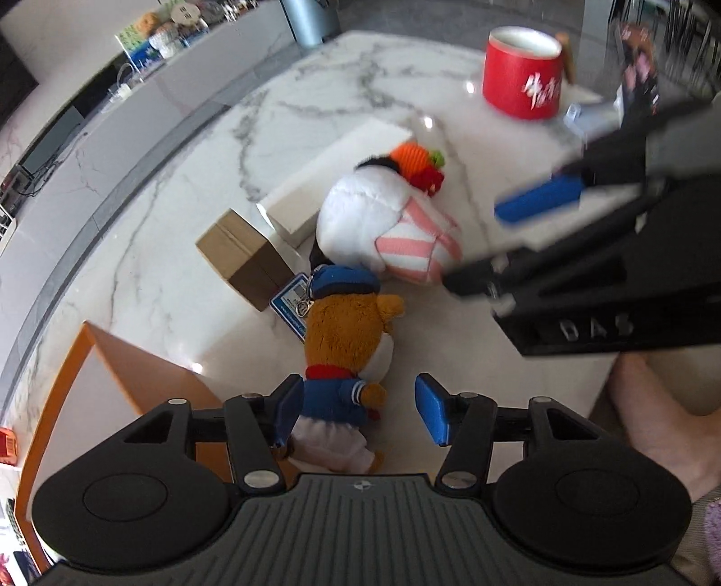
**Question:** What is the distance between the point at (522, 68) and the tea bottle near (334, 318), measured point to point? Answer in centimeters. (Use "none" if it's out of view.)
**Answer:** none

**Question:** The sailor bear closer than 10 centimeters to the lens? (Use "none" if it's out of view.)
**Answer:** No

